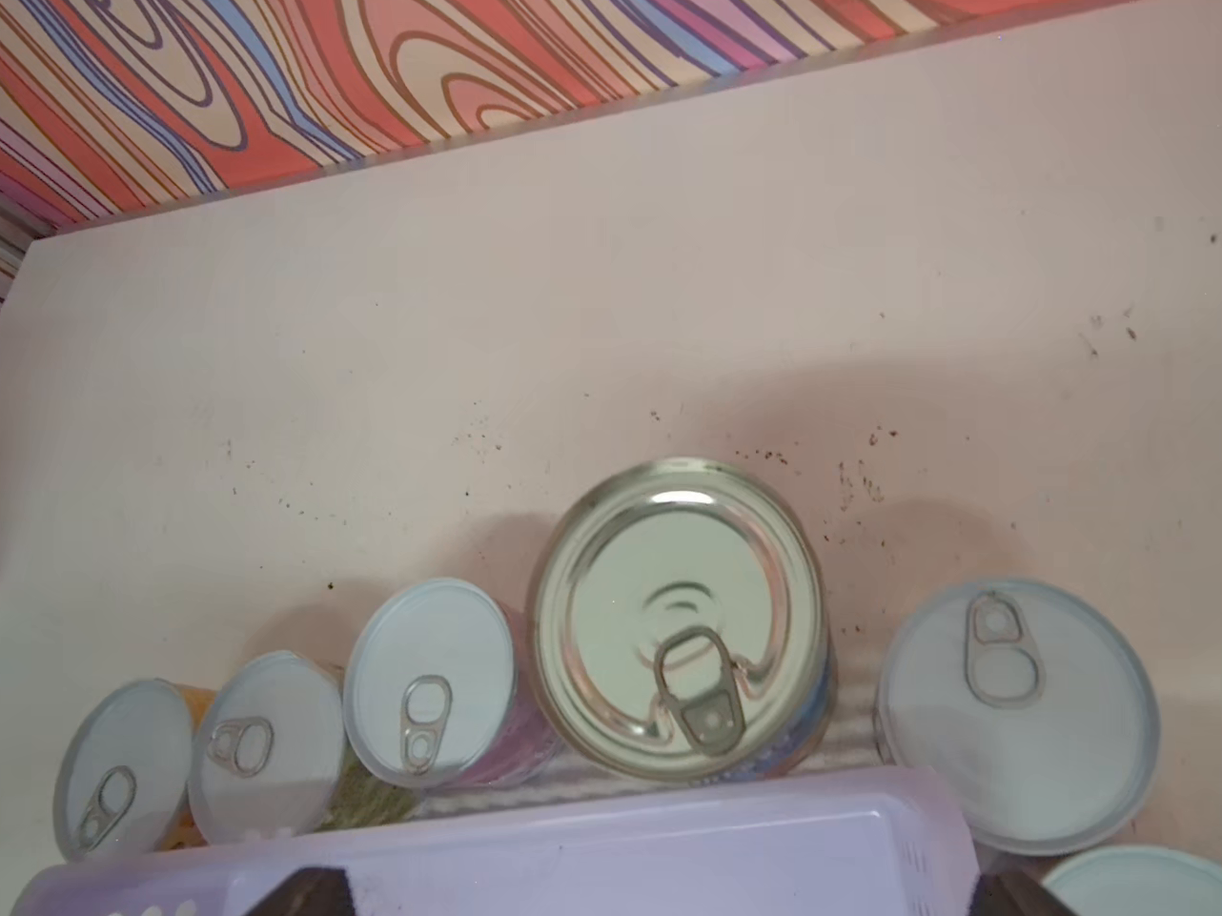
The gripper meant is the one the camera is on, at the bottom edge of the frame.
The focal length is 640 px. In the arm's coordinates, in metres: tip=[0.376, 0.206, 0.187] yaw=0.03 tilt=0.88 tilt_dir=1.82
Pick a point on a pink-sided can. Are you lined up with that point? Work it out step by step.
Pink-sided can: pixel (445, 721)
Spot straight below the gripper: (788, 854)
Offset right in the picture ≈ -0.120 m
Offset up in the picture ≈ 0.043 m
Picture right, in the arm's axes = (cos(yaw), sin(yaw)) = (cos(0.03), sin(0.03)) = (1.000, 0.030)
Picture up, in the arm's axes = (-sin(yaw), cos(yaw)) = (-0.030, 1.000)
Move = offset right × picture right + offset up × picture up = -0.120 × (1.000, 0.030) + 0.043 × (-0.030, 1.000) = (-0.121, 0.039) m
Goal = tip + move = (0.376, 0.206) + (-0.121, 0.039) = (0.255, 0.245) m
Length of the move = √((-0.121)² + 0.039²) = 0.127 m
Lined up (within 0.02 m)? 0.127 ≥ 0.02, so no
